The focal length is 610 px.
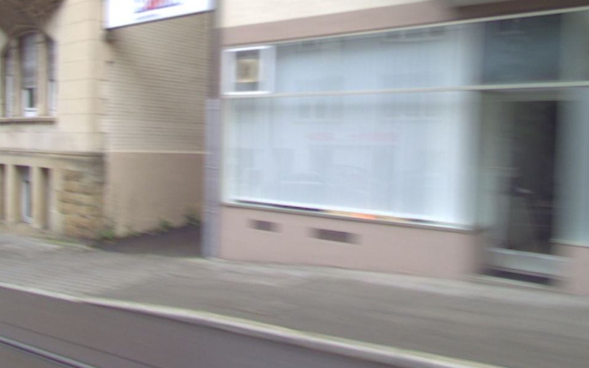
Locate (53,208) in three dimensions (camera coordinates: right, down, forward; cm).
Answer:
(-525, 52, 1270)

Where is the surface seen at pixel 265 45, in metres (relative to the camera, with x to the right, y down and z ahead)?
(-0.46, -2.06, 9.20)

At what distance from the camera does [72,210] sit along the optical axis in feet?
40.1

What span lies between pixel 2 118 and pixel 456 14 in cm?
1112

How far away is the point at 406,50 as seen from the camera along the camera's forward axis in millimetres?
8230

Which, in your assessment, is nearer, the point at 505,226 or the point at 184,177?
the point at 505,226

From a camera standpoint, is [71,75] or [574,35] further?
[71,75]

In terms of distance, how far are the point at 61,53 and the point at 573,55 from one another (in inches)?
383

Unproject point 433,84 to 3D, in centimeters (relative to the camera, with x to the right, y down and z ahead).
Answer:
(174, -124, 802)

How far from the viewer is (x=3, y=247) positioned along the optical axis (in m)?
12.1

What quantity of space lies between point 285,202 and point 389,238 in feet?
6.01

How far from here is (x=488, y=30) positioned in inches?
296

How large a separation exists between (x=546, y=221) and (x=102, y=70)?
29.1 ft

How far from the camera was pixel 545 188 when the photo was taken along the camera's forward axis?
11.4m

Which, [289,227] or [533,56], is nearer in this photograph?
[533,56]

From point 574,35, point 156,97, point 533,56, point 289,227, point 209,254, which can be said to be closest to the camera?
point 574,35

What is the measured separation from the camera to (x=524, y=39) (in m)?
7.34

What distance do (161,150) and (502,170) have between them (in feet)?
25.2

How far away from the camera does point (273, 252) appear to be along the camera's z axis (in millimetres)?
9245

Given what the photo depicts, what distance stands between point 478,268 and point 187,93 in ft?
27.2

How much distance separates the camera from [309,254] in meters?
8.92

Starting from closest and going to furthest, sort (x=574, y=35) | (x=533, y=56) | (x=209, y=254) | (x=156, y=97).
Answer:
1. (x=574, y=35)
2. (x=533, y=56)
3. (x=209, y=254)
4. (x=156, y=97)

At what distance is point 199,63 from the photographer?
1429 centimetres
